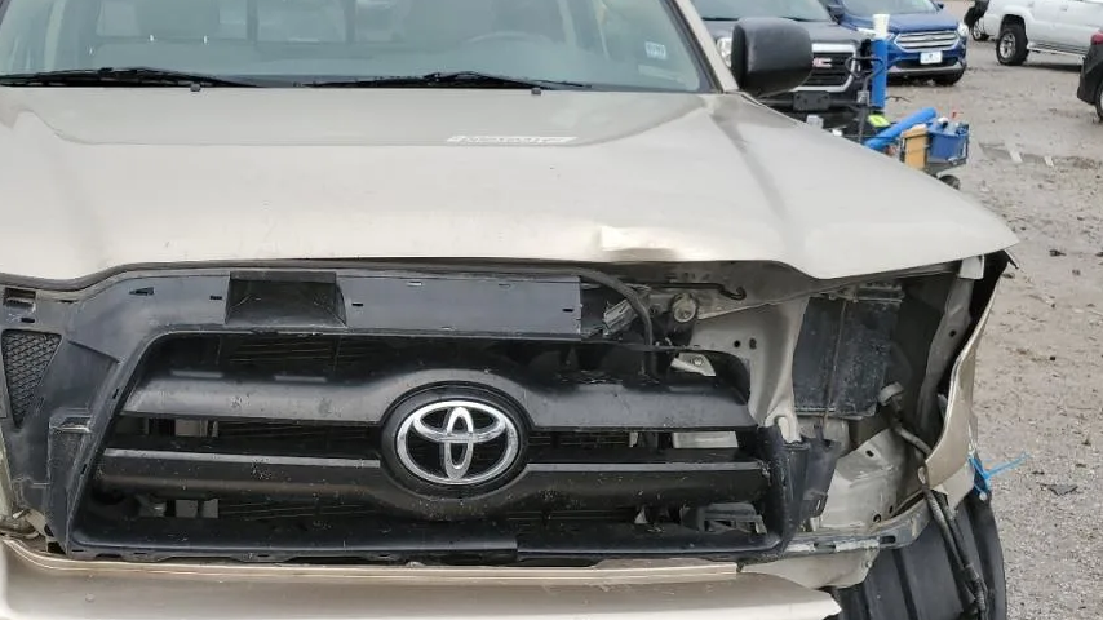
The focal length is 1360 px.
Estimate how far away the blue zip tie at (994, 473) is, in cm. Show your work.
Edges: (970, 458), (1029, 458)
Actual size ≈ 10.2 cm
Size in pixels = 1029 - 970 = 59 px
Depth = focal length · actual size / size in pixels = 1360 · 10.2 / 59 = 235.1 cm
